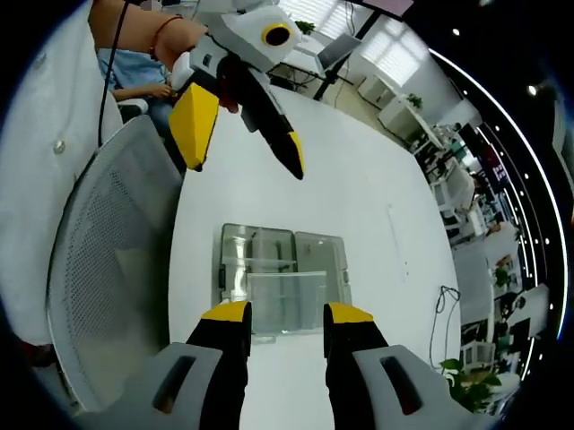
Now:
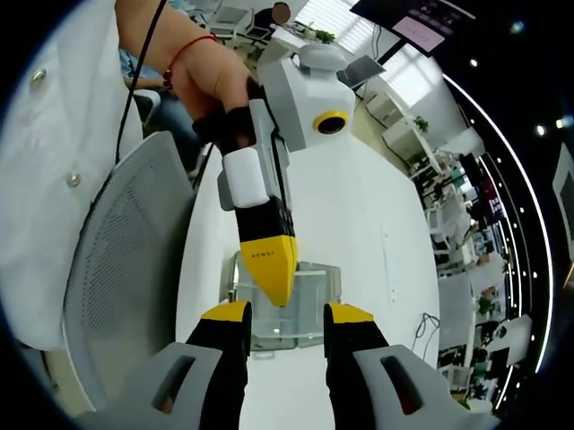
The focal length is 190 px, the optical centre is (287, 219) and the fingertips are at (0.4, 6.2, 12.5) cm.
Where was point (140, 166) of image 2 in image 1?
[122, 146]
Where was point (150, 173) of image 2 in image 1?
[133, 158]
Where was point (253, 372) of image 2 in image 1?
[253, 367]
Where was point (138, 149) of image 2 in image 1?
[119, 131]
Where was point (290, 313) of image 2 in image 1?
[291, 292]
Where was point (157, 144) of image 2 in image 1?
[138, 127]
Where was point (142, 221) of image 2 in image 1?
[127, 205]
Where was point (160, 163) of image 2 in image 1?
[141, 147]
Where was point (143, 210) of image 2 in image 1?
[128, 193]
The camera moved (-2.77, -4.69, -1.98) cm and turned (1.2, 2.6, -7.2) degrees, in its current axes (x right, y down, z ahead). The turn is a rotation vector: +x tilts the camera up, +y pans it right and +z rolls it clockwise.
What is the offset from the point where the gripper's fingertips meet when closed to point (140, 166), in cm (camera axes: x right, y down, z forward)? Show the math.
In image 1: (122, 146)
Lens distortion: too large to triangulate
Depth by eye ~ 17.1 cm
Right of the camera ~ -17.6 cm
Down from the camera ~ -6.4 cm
Offset = (right, down, depth) - fingertips = (-17.6, -6.4, 17.1) - (0.4, 6.2, 12.5) = (-18.0, -12.6, 4.6) cm
Would closing now pinch that exact spot? no
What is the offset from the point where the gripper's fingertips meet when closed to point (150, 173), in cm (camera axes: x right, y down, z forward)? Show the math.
In image 1: (133, 158)
Lens distortion: too large to triangulate
Depth by eye ~ 19.3 cm
Right of the camera ~ -17.7 cm
Down from the camera ~ -6.0 cm
Offset = (right, down, depth) - fingertips = (-17.7, -6.0, 19.3) - (0.4, 6.2, 12.5) = (-18.1, -12.2, 6.8) cm
Would closing now pinch that exact spot? no
